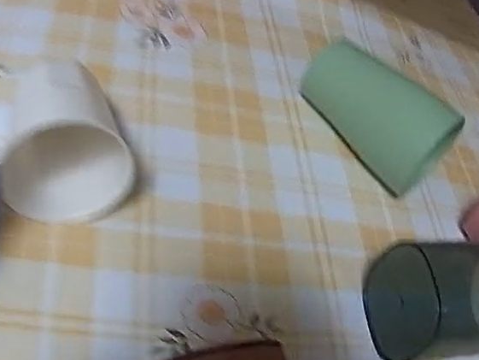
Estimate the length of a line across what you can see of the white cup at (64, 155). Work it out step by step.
Physical span ≈ 8.3 cm
Edges: (48, 61), (76, 222)
Apparent span = sqrt((76 - 48)^2 + (222 - 61)^2) = 163 px
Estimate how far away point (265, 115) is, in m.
0.349
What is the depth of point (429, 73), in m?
0.468
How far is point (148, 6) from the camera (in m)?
0.386
